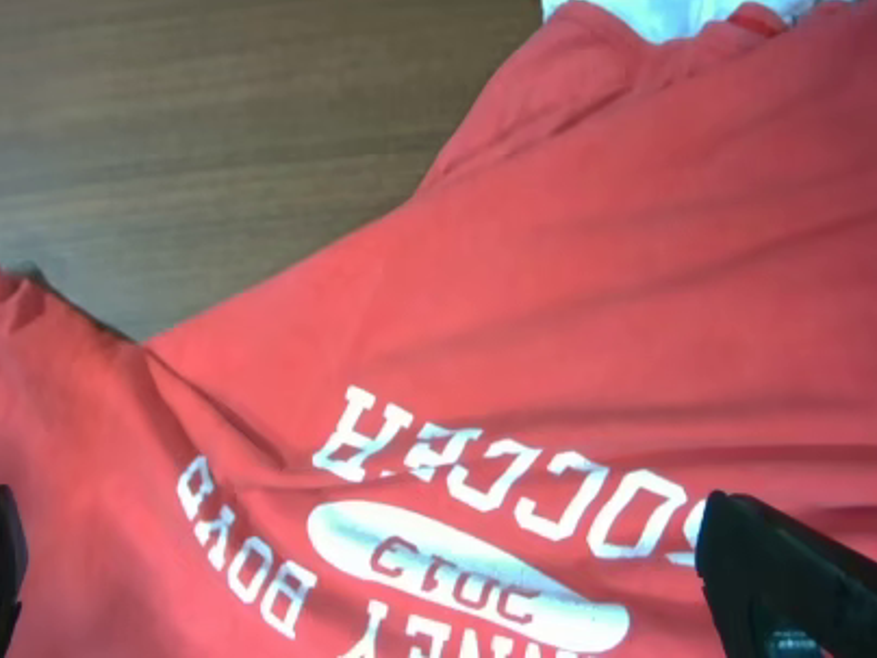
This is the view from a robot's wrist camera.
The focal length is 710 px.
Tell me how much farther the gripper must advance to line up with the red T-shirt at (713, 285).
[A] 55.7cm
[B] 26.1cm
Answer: B
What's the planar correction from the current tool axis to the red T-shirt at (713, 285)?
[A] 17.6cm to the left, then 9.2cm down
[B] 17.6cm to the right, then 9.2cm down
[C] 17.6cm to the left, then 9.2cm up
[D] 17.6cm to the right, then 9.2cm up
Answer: B
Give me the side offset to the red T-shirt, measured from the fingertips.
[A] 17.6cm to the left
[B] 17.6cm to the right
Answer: B
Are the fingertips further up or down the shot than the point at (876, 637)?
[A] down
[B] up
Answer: B
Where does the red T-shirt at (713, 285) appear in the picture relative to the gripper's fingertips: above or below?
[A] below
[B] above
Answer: B
